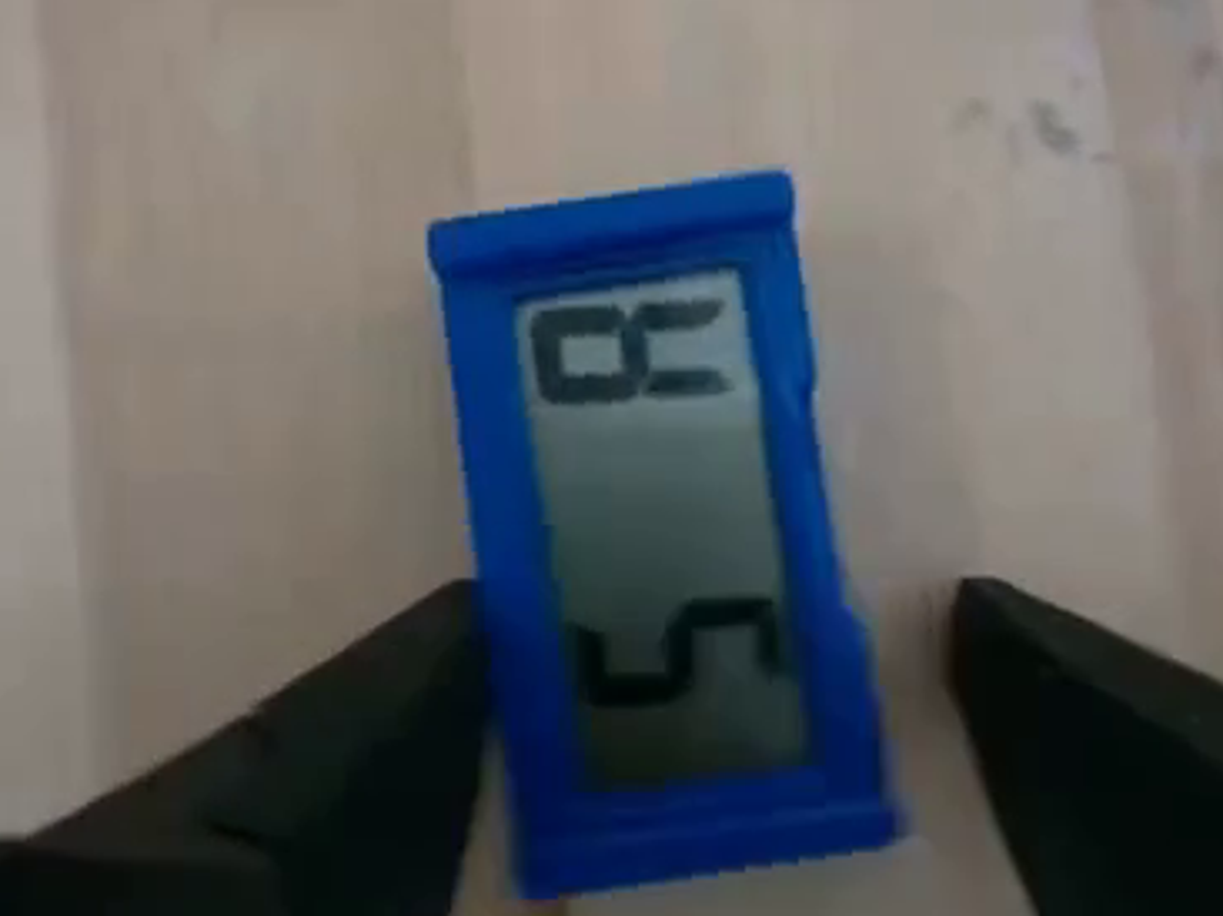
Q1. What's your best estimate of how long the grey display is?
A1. Roughly 4.1 cm.

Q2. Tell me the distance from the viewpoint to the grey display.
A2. Somewhere near 9.2 cm.

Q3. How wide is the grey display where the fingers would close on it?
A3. Best guess: 1.9 cm.

